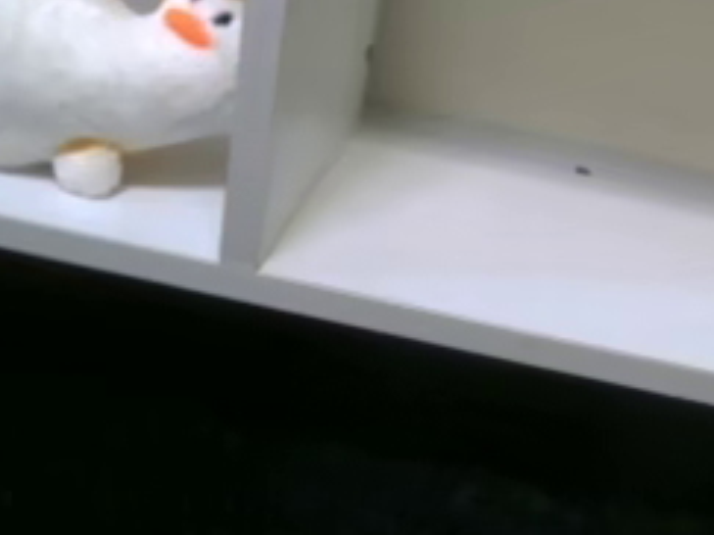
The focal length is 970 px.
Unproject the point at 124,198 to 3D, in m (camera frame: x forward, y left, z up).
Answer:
(0.351, 0.080, 0.024)

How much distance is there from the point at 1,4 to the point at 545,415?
0.261 metres

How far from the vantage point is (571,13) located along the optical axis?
0.445 metres

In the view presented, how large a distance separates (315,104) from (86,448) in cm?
15.0

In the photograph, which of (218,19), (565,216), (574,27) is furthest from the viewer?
(574,27)

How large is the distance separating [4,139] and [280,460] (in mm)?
150

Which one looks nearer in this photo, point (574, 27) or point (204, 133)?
point (204, 133)

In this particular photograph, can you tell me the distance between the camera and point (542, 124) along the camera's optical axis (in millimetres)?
474

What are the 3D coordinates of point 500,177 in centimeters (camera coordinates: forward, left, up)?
(43.1, -6.6, 4.0)

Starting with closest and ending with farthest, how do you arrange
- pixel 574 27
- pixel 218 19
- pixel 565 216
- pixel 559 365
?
pixel 559 365 → pixel 218 19 → pixel 565 216 → pixel 574 27

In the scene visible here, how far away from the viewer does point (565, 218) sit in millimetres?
402

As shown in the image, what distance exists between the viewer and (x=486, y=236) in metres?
0.371

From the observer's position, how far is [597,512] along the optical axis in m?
0.358

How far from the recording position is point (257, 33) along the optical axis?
288 mm

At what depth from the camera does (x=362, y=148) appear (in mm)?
434

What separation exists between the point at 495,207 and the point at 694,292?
0.297ft

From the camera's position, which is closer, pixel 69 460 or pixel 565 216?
pixel 69 460

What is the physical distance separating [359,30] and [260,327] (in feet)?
0.455

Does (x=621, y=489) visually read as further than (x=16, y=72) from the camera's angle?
Yes

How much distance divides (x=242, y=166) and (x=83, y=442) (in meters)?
0.127

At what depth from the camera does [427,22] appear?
0.461 m

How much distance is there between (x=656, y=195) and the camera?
1.433 ft

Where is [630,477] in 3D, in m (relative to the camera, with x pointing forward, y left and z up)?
(0.378, -0.111, -0.085)
